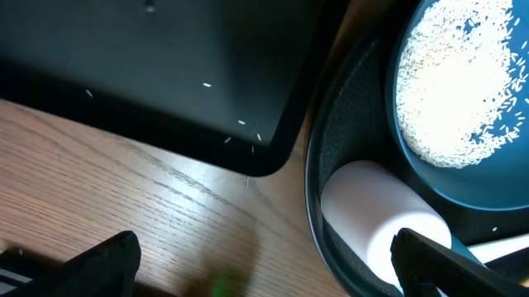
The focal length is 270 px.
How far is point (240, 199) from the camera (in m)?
0.249
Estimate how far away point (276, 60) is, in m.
0.219
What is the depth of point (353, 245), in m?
0.194
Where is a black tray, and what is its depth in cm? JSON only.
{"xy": [48, 24], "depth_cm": 20.2}
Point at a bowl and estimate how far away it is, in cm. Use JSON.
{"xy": [483, 186], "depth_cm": 22.8}
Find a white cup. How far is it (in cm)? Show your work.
Pixel: (372, 205)
Opposite edges: (352, 250), (412, 190)
Apparent span = sqrt((412 - 352)^2 + (250 - 190)^2) = 85 px
Real span: about 6.2 cm
Depth = focal length * real span / apparent span = 270 * 6.2 / 85 = 19.7 cm
